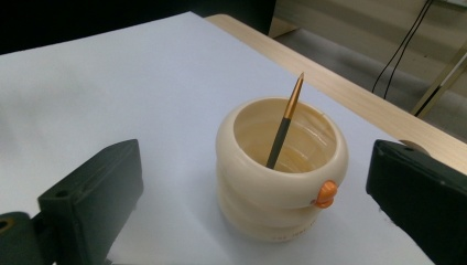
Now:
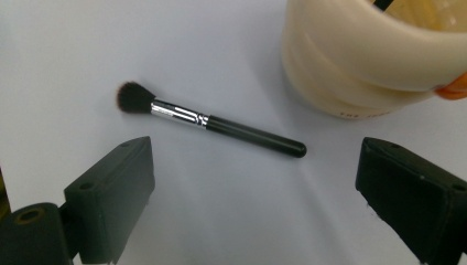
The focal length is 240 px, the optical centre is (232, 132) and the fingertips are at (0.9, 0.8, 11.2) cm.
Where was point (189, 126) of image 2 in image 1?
out of view
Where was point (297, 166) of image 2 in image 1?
out of view
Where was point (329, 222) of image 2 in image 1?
out of view
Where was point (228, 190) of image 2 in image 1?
out of view
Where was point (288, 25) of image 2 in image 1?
[219, 181]
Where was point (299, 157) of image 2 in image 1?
out of view
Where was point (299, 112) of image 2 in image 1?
[241, 245]
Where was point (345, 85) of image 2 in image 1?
[266, 213]
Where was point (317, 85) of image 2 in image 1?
[249, 218]
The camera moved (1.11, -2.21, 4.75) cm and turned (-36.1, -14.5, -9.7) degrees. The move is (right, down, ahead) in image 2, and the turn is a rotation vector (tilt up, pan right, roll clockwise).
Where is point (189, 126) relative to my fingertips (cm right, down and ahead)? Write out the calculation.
Match in image 1: out of view, so can't triangulate
Depth by eye: about 19.4 cm
Right of the camera = (x - centre x) * depth / focal length = (189 - 232) * 19.4 / 240 = -3.5 cm
Down from the camera = (y - centre y) * depth / focal length = (126 - 132) * 19.4 / 240 = -0.5 cm
Offset = (right, down, depth) - fingertips = (-3.5, -0.5, 19.4) - (0.9, 0.8, 11.2) = (-4.4, -1.3, 8.2) cm
Would closing now pinch that exact spot? no
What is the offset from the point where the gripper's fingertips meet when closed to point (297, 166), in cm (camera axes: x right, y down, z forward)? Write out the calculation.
Match in image 1: out of view, so can't triangulate
Depth by eye: about 18.0 cm
Right of the camera = (x - centre x) * depth / focal length = (297 - 232) * 18.0 / 240 = 4.9 cm
Down from the camera = (y - centre y) * depth / focal length = (166 - 132) * 18.0 / 240 = 2.5 cm
Offset = (right, down, depth) - fingertips = (4.9, 2.5, 18.0) - (0.9, 0.8, 11.2) = (4.0, 1.7, 6.8) cm
Would closing now pinch that exact spot? no
